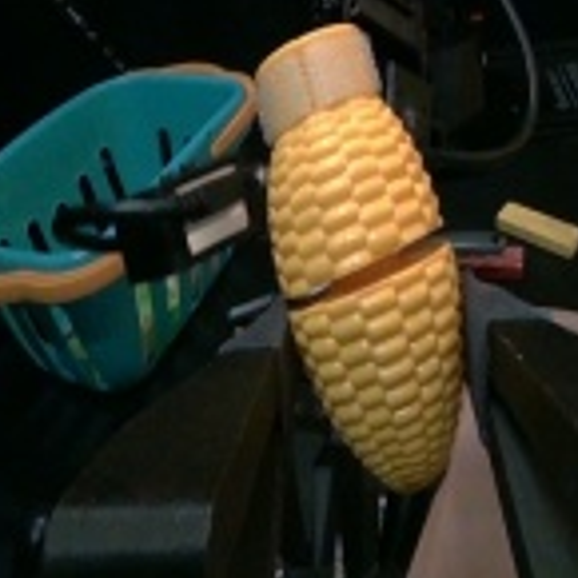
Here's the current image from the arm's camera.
Q1. Depth estimate for the surface at (9,289), please. Report lengths in centimeters. Leave out the unit.
A1. 44.9

Q2. Let me know the depth of the surface at (149,9). Report lengths in centimeters. Leave out the unit.
A2. 87.0

Q3. Which is farther away in this picture, the surface at (161,360) or the surface at (85,261)?
A3. surface at (161,360)

Q4. Checking: how far is the surface at (97,364) from my camera right now (centimeters)? Leave out the unit.
A4. 50.9

Q5. how far apart the surface at (149,9) and the surface at (85,261)
Report lengths in centimeters. Leave out the unit.
A5. 51.2

Q6. What is the depth value of the surface at (113,289) (centimeters)? Leave out the unit.
A6. 47.4

Q7. Please report the distance between the lens and the surface at (109,344). Report lengths in centimeters. Leave out the unit.
A7. 49.9

